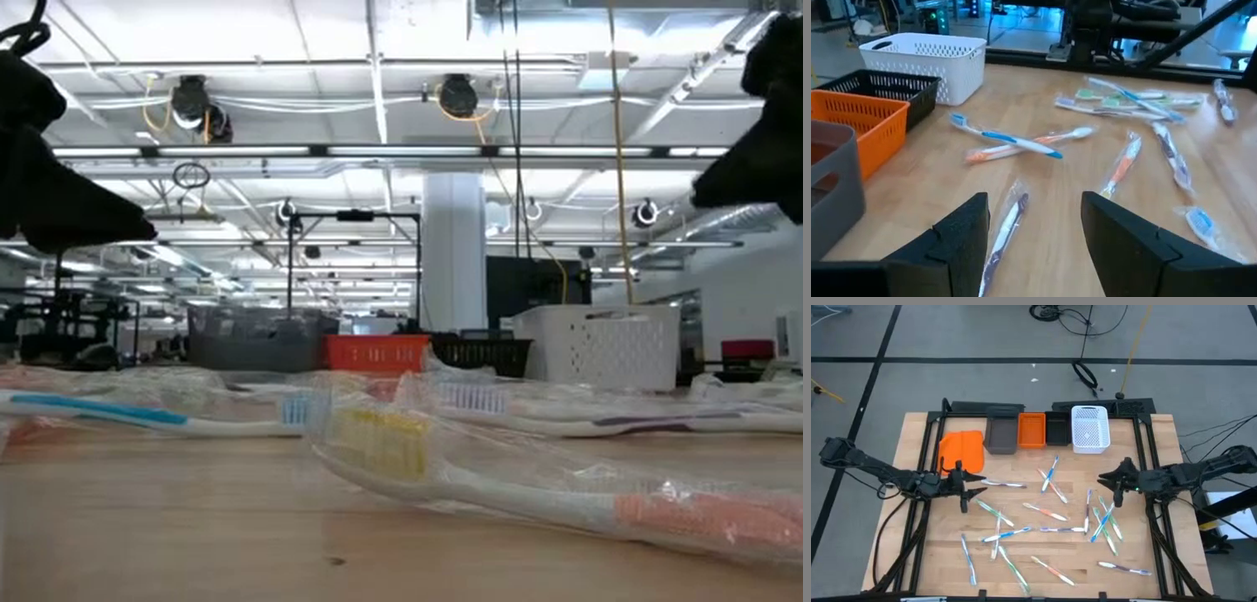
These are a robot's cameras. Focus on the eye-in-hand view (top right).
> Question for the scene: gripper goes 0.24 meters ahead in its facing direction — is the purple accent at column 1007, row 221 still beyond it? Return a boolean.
false
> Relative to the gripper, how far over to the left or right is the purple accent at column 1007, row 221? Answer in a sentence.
The sideways correction needed to align the end effector with the purple accent at column 1007, row 221 is 0.011 meters left.
